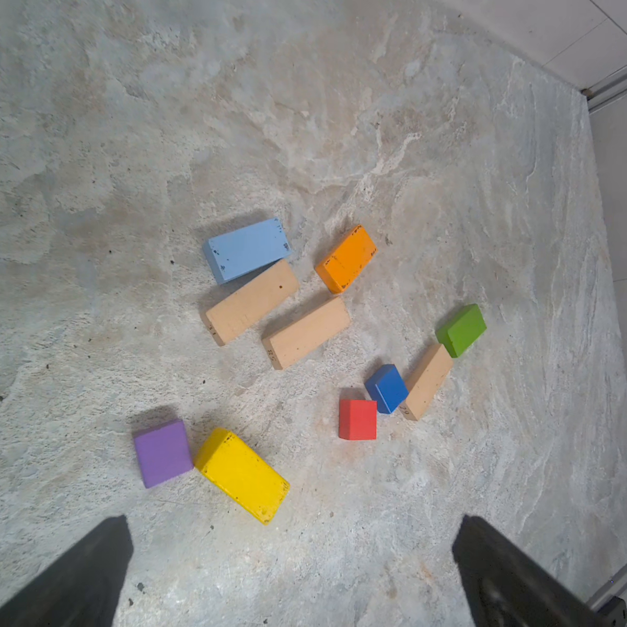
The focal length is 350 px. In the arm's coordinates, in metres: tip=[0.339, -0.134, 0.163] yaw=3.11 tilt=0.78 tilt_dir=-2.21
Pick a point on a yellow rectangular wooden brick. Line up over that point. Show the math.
Yellow rectangular wooden brick: pixel (229, 462)
Spot straight below the gripper: (176, 456)
Error right in the image ≈ 0.029 m
Error up in the image ≈ -0.004 m
Image right, in the arm's axes = (cos(yaw), sin(yaw)) = (cos(3.11), sin(3.11)) = (-1.000, 0.032)
Image up, in the arm's axes = (-sin(yaw), cos(yaw)) = (-0.032, -1.000)
Move = error right × image right + error up × image up = 0.029 × (-1.000, 0.032) + (-0.004) × (-0.032, -1.000) = (-0.029, 0.005) m
Goal = tip + move = (0.339, -0.134) + (-0.029, 0.005) = (0.310, -0.129) m
Length of the move = √((-0.029)² + 0.005²) = 0.029 m
Lined up before the move (within 0.02 m)? 0.029 ≥ 0.02, so no
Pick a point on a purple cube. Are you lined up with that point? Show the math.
Purple cube: pixel (162, 445)
Spot straight below the gripper: (176, 456)
Error right in the image ≈ -0.008 m
Error up in the image ≈ 0.007 m
Image right, in the arm's axes = (cos(yaw), sin(yaw)) = (cos(3.11), sin(3.11)) = (-1.000, 0.032)
Image up, in the arm's axes = (-sin(yaw), cos(yaw)) = (-0.032, -1.000)
Move = error right × image right + error up × image up = -0.008 × (-1.000, 0.032) + 0.007 × (-0.032, -1.000) = (0.008, -0.007) m
Goal = tip + move = (0.339, -0.134) + (0.008, -0.007) = (0.347, -0.141) m
Length of the move = √(0.008² + (-0.007)²) = 0.011 m
Lined up (within 0.02 m)? 0.011 < 0.02, so yes
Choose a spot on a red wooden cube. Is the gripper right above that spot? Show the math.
Red wooden cube: pixel (358, 412)
Spot straight below the gripper: (176, 456)
Error right in the image ≈ 0.143 m
Error up in the image ≈ 0.020 m
Image right, in the arm's axes = (cos(yaw), sin(yaw)) = (cos(3.11), sin(3.11)) = (-1.000, 0.032)
Image up, in the arm's axes = (-sin(yaw), cos(yaw)) = (-0.032, -1.000)
Move = error right × image right + error up × image up = 0.143 × (-1.000, 0.032) + 0.020 × (-0.032, -1.000) = (-0.144, -0.015) m
Goal = tip + move = (0.339, -0.134) + (-0.144, -0.015) = (0.195, -0.149) m
Length of the move = √((-0.144)² + (-0.015)²) = 0.145 m
Lined up (within 0.02 m)? 0.145 ≥ 0.02, so no
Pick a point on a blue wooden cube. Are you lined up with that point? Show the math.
Blue wooden cube: pixel (385, 386)
Spot straight below the gripper: (176, 456)
Error right in the image ≈ 0.175 m
Error up in the image ≈ 0.040 m
Image right, in the arm's axes = (cos(yaw), sin(yaw)) = (cos(3.11), sin(3.11)) = (-1.000, 0.032)
Image up, in the arm's axes = (-sin(yaw), cos(yaw)) = (-0.032, -1.000)
Move = error right × image right + error up × image up = 0.175 × (-1.000, 0.032) + 0.040 × (-0.032, -1.000) = (-0.176, -0.034) m
Goal = tip + move = (0.339, -0.134) + (-0.176, -0.034) = (0.163, -0.168) m
Length of the move = √((-0.176)² + (-0.034)²) = 0.179 m
Lined up (within 0.02 m)? 0.179 ≥ 0.02, so no
